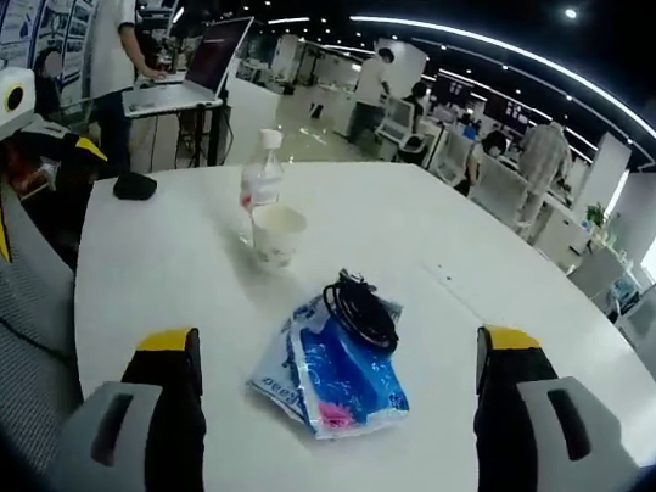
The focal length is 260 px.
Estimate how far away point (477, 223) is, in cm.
75.3
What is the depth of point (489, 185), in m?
2.080
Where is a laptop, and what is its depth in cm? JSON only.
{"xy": [201, 85], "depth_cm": 59.6}
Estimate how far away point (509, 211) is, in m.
2.086
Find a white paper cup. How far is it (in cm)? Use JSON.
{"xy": [281, 236], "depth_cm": 30.4}
